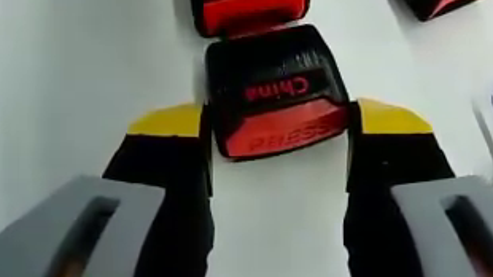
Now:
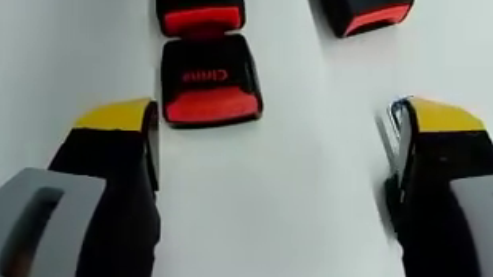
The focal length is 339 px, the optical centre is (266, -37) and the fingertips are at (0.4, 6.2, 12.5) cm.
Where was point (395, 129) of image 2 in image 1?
out of view
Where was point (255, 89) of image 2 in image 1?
[343, 94]
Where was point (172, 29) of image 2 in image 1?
[213, 20]
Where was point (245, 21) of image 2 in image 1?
[308, 5]
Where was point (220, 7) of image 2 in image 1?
out of view
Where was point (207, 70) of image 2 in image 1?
[279, 82]
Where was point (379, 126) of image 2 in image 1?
[478, 119]
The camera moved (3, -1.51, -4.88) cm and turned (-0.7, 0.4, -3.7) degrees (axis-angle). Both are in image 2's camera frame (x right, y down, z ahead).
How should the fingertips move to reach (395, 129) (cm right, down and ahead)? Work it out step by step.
In image 1: out of view, so can't triangulate
Depth by eye ≈ 17.7 cm
Right of the camera ≈ 7.8 cm
Down from the camera ≈ 10.1 cm
From the fingertips = (right, down, depth) - fingertips = (7.8, 10.1, 17.7) - (0.4, 6.2, 12.5) = (7.4, 3.9, 5.2) cm
Between the fingers? no
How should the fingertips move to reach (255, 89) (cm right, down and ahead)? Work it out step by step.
In image 1: (343, 94)
Lens distortion: significant, but it mostly cancels in the depth
With the camera's turn undone = (343, 94) rotated by (0.7, -0.4, 3.7) degrees = (332, 94)
Shift in x = 332 - 255 = 77 px
Pixels from centre = 332 - 266 = 66 px
Depth = (focal length · move right - pixels from centre · move ahead) / shift = (339 · 3 - 66 · (-4.88)) / 77 = (1017 - (-322.08)) / 77 = 1339.08 / 77 = 17.4 cm
Right of the camera ≈ -0.6 cm
Down from the camera ≈ 6.8 cm
From the fingertips = (right, down, depth) - fingertips = (-0.6, 6.8, 17.4) - (0.4, 6.2, 12.5) = (-1.0, 0.6, 4.9) cm
Between the fingers? no
